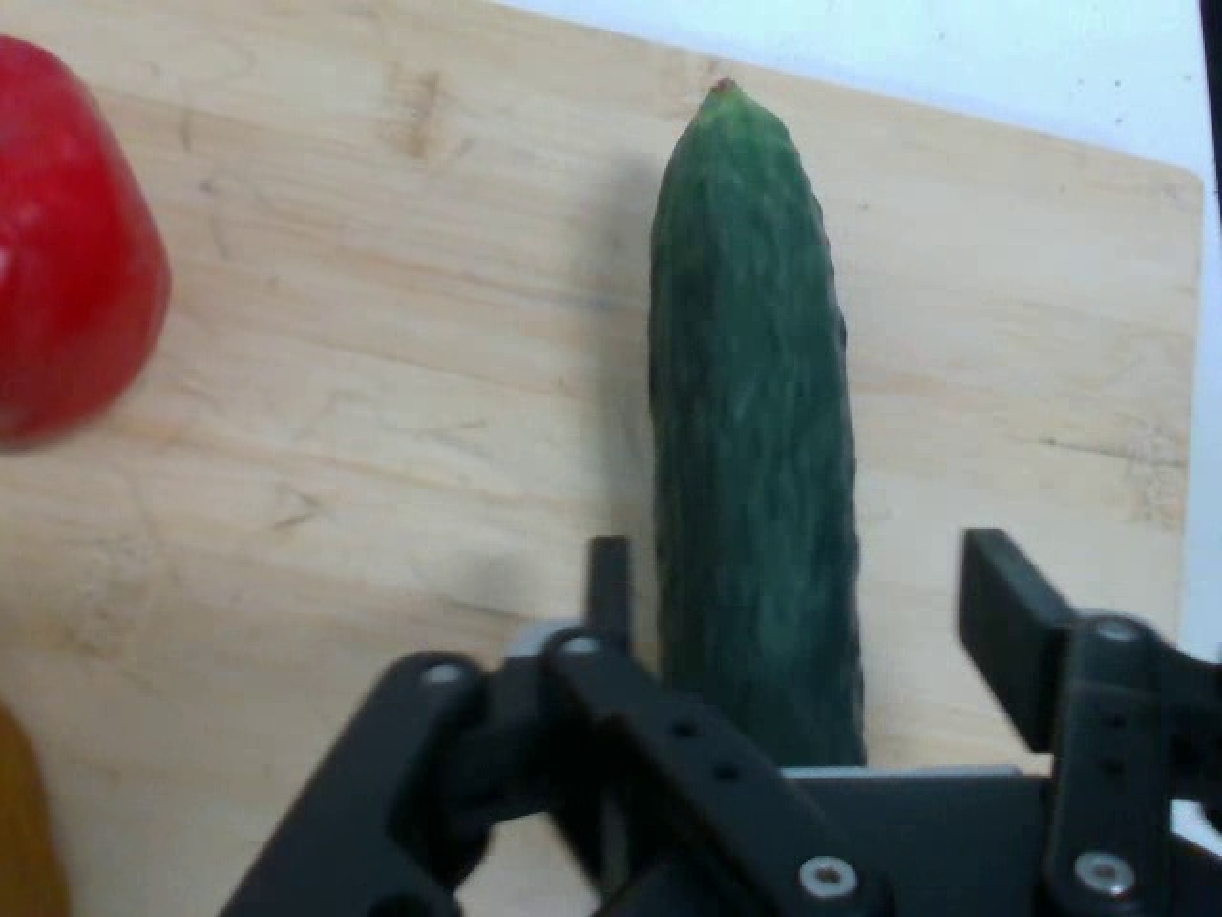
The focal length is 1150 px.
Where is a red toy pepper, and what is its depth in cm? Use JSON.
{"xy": [56, 249], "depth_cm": 19.2}
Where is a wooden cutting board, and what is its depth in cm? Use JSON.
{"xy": [342, 440], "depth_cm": 24.5}
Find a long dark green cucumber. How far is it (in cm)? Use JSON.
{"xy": [753, 421], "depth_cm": 20.1}
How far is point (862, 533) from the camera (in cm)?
25.3
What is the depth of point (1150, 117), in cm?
29.9
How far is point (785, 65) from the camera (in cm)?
29.0
